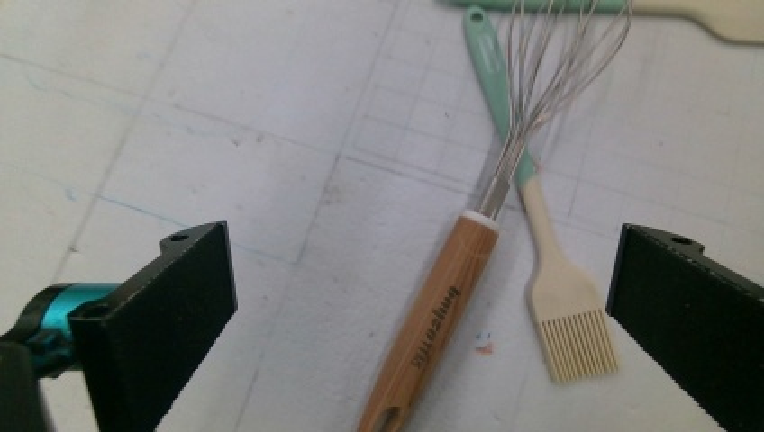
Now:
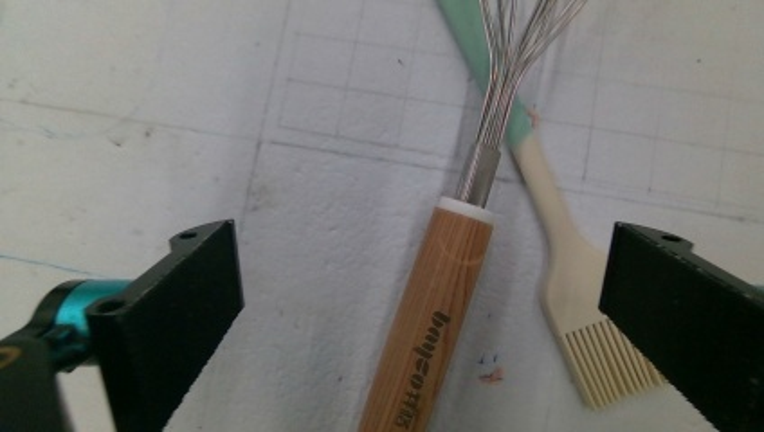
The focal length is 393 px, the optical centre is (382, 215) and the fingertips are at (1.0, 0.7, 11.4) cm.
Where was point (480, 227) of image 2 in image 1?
[489, 233]
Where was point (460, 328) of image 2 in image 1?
[466, 304]
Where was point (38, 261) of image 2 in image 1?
[166, 218]
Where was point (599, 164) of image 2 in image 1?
[581, 206]
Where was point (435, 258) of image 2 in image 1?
[455, 249]
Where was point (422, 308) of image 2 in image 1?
[442, 282]
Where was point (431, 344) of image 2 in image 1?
[444, 309]
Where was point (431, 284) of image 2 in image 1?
[450, 266]
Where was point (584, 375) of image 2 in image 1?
[553, 356]
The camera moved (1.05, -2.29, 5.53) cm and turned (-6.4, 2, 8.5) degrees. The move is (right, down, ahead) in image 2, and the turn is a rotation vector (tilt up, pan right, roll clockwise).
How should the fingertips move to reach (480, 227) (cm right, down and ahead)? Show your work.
Match in image 1: (489, 233)
Lens distortion: small
Without the rotation = (489, 233) rotated by (6.4, -2, -8.5) degrees = (473, 174)
Disparity in y = 174 - 227 = -53 px
Pixels from centre = 174 - 215 = -41 px
Depth = (focal length * move down - pixels from centre * move ahead) / disparity = (393 * (-2.29) - (-41) * 5.53) / (-53) = (-899.97 - (-226.73)) / (-53) = -673.24 / (-53) = 12.7 cm
Right of the camera = (x - centre x) * depth / focal length = (480 - 382) * 12.7 / 393 = 3.2 cm
Down from the camera = (y - centre y) * depth / focal length = (227 - 215) * 12.7 / 393 = 0.4 cm
Offset = (right, down, depth) - fingertips = (3.2, 0.4, 12.7) - (1.0, 0.7, 11.4) = (2.2, -0.3, 1.3) cm
Is that point where the fingertips would close? maybe
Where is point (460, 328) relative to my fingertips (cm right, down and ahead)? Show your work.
Match in image 1: (466, 304)
Lens distortion: small
Without the rotation = (466, 304) rotated by (6.4, -2, -8.5) degrees = (459, 247)
Disparity in y = 247 - 328 = -81 px
Pixels from centre = 247 - 215 = 32 px
Depth = (focal length * move down - pixels from centre * move ahead) / disparity = (393 * (-2.29) - 32 * 5.53) / (-81) = (-899.97 - 176.96) / (-81) = -1076.93 / (-81) = 13.3 cm
Right of the camera = (x - centre x) * depth / focal length = (460 - 382) * 13.3 / 393 = 2.6 cm
Down from the camera = (y - centre y) * depth / focal length = (328 - 215) * 13.3 / 393 = 3.8 cm
Offset = (right, down, depth) - fingertips = (2.6, 3.8, 13.3) - (1.0, 0.7, 11.4) = (1.6, 3.1, 1.9) cm
Is that point where the fingertips would close? no
